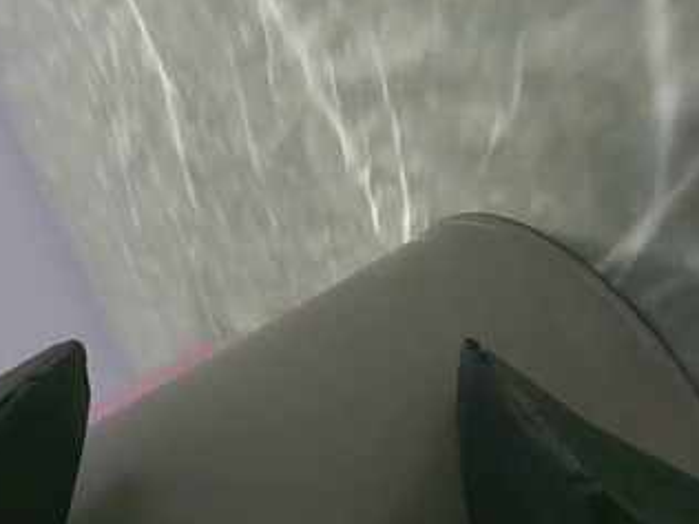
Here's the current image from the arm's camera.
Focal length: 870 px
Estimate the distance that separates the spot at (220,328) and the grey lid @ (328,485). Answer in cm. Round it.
32 cm
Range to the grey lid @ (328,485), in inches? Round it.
5 in
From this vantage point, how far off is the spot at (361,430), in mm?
141 mm
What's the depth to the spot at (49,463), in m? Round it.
0.12 m
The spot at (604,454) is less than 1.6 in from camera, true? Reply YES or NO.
NO
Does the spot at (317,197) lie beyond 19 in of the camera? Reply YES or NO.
NO
